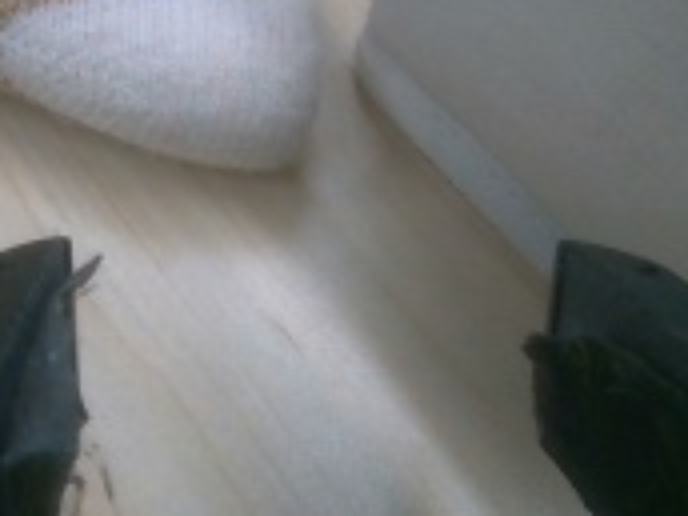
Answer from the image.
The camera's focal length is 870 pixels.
(1) Is it the surface at (562,338) or the surface at (358,150) that's closer to the camera?
Solution: The surface at (562,338)
(2) Is it the surface at (446,486) or the surface at (382,142) that's closer to the camera?
Solution: The surface at (446,486)
(3) Find the distance between the surface at (454,386) and the camera.
Solution: 0.144 m
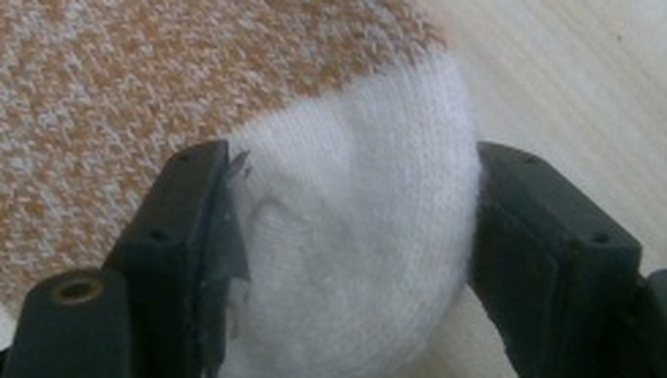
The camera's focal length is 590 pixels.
(4) Is it the surface at (589,161) or the surface at (104,229) that's closer to the camera?
Solution: The surface at (104,229)
(5) Is it the surface at (257,4) or the surface at (53,314) that's closer to the camera?
Solution: The surface at (53,314)
(6) Find the distance between the surface at (368,28) and the camera.
Solution: 0.108 m
